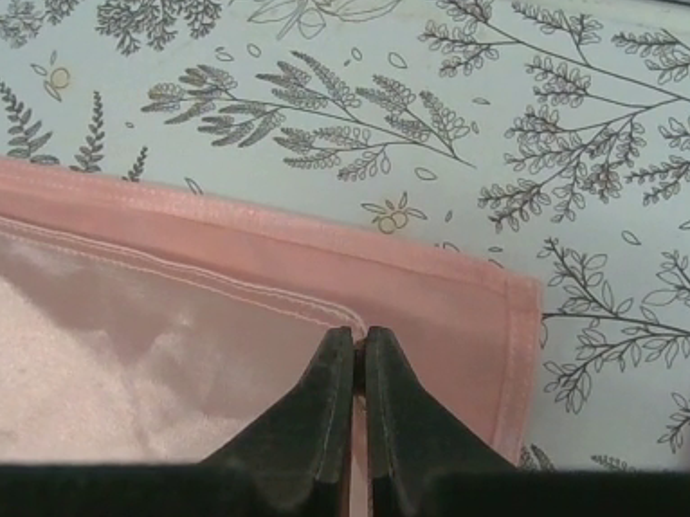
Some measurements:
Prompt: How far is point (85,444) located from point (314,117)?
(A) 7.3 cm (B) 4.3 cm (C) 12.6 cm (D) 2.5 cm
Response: (C)

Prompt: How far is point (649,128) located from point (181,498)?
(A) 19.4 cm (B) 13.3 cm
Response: (A)

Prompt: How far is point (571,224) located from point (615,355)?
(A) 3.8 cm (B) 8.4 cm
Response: (A)

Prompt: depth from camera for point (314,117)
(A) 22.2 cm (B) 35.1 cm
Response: (A)

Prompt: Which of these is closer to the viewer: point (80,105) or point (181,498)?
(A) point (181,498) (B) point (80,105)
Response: (A)

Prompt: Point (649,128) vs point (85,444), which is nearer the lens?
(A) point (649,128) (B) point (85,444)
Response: (A)

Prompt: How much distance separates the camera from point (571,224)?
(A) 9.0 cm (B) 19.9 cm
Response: (B)

